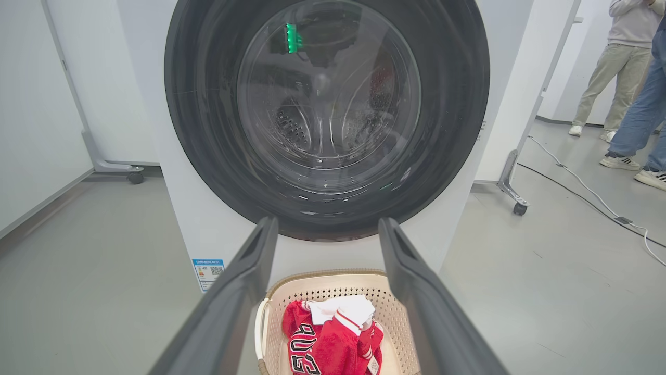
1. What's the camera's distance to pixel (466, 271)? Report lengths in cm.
73.9
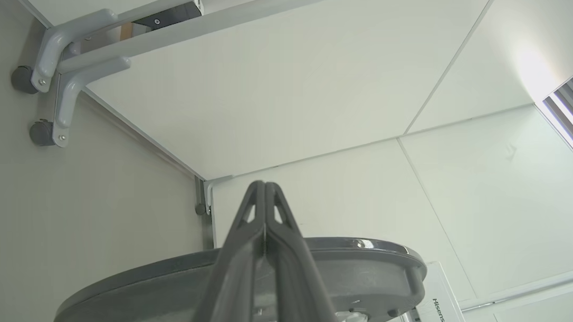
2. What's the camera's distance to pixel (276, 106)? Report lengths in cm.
88.4
